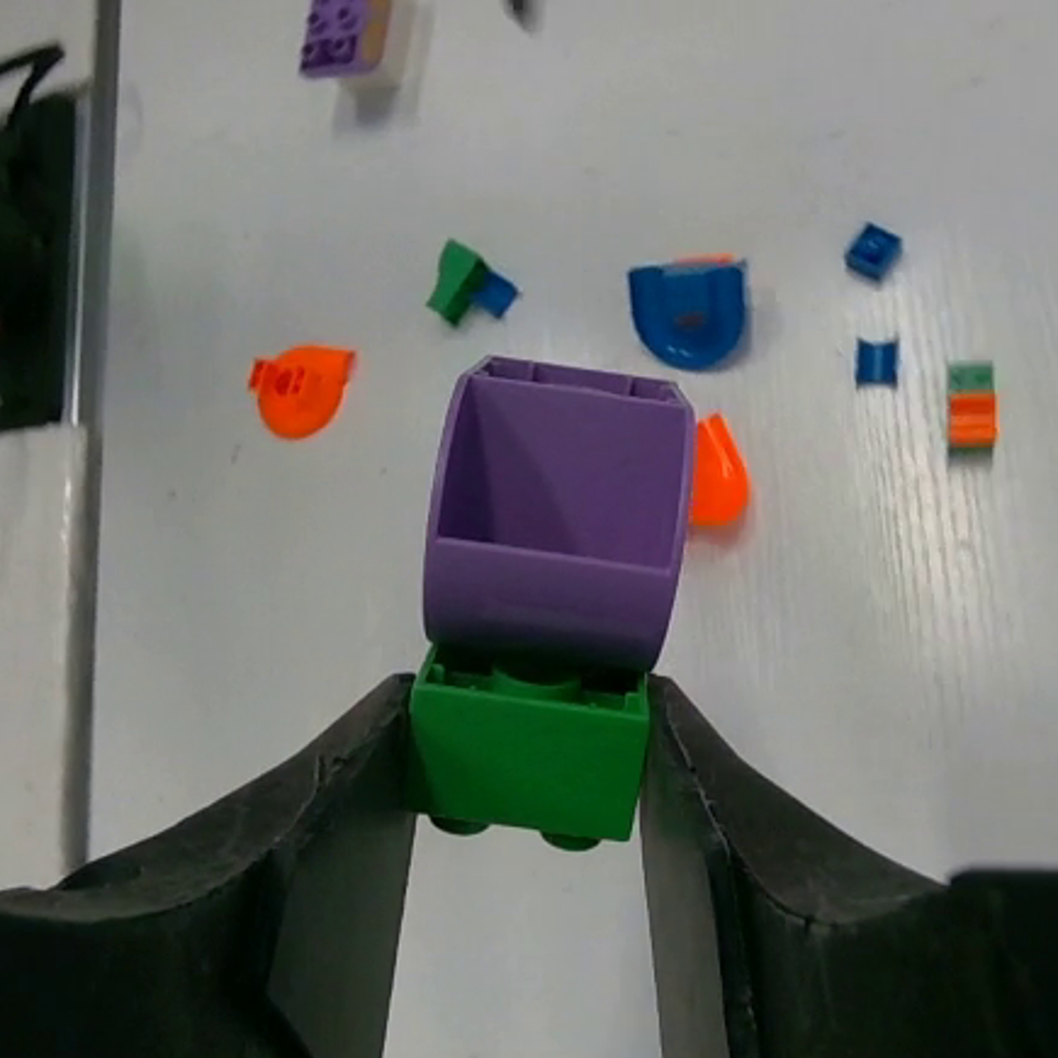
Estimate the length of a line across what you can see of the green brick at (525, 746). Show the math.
True size: about 2.0 cm
Edges: (516, 829), (533, 684)
Size in the image = sqrt((533 - 516)^2 + (829 - 684)^2) = 146 px
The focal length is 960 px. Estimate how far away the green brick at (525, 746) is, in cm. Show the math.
Distance = focal length * true size / size in the image = 960 * 2.0 / 146 = 13.2 cm
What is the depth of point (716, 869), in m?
0.07
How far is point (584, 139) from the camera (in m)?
0.43
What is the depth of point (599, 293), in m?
0.41
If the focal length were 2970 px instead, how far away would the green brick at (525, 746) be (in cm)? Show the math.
Distance = focal length * true size / size in the image = 2970 * 2.0 / 146 = 40.7 cm
